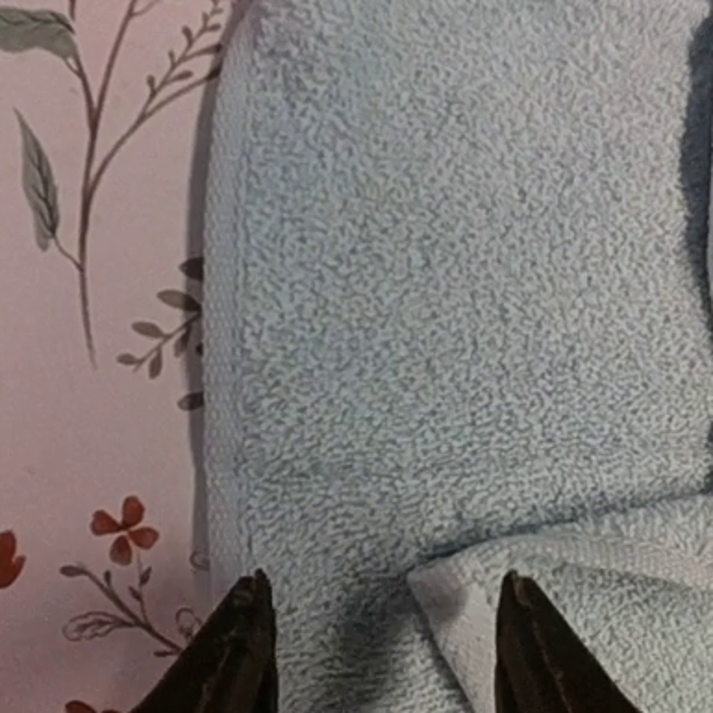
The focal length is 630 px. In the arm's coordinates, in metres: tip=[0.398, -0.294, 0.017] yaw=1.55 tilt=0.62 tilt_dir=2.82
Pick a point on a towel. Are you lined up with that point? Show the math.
Towel: pixel (502, 221)
Spot straight below the gripper: (369, 576)
Error right in the image ≈ 0.027 m
Error up in the image ≈ 0.069 m
Image right, in the arm's axes = (cos(yaw), sin(yaw)) = (cos(1.55), sin(1.55)) = (0.021, 1.000)
Image up, in the arm's axes = (-sin(yaw), cos(yaw)) = (-1.000, 0.021)
Move = error right × image right + error up × image up = 0.027 × (0.021, 1.000) + 0.069 × (-1.000, 0.021) = (-0.068, 0.028) m
Goal = tip + move = (0.398, -0.294) + (-0.068, 0.028) = (0.330, -0.266) m
Distance to move = √((-0.068)² + 0.028²) = 0.074 m
Lined up (within 0.02 m)? 0.074 ≥ 0.02, so no
